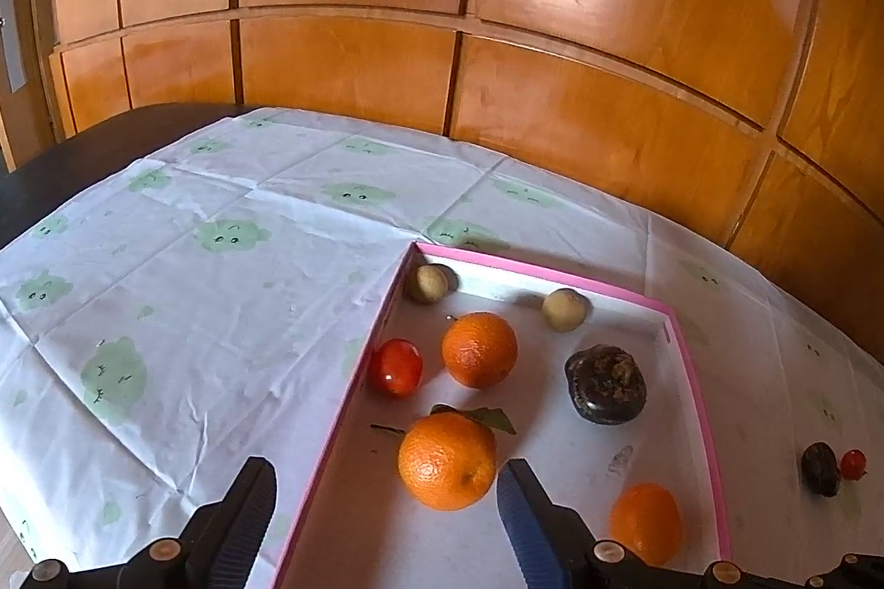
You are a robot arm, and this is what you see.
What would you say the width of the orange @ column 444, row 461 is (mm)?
38 mm.
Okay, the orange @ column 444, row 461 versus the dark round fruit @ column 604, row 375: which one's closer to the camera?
The orange.
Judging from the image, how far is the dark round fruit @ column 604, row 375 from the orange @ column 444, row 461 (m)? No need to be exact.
0.11 m.
